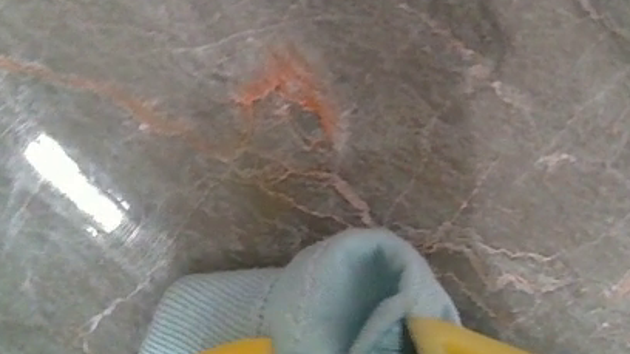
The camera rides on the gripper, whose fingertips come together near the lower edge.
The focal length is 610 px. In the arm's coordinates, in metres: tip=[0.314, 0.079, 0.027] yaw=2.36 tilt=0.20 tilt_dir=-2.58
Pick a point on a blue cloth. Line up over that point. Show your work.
Blue cloth: at (331, 311)
Going straight down, the gripper lands at: (336, 351)
Error right in the picture: about -0.001 m
Error up in the picture: about 0.008 m
Picture right, in the arm's axes = (cos(yaw), sin(yaw)) = (cos(2.36), sin(2.36)) = (-0.710, 0.704)
Picture up, in the arm's axes = (-sin(yaw), cos(yaw)) = (-0.704, -0.710)
Move = error right * picture right + error up * picture up = -0.001 * (-0.710, 0.704) + 0.008 * (-0.704, -0.710) = (-0.005, -0.006) m
Goal = tip + move = (0.314, 0.079) + (-0.005, -0.006) = (0.309, 0.073) m
Length of the move = sqrt((-0.005)^2 + (-0.006)^2) = 0.008 m
Already lined up (within 0.02 m)? 0.008 < 0.02, so yes
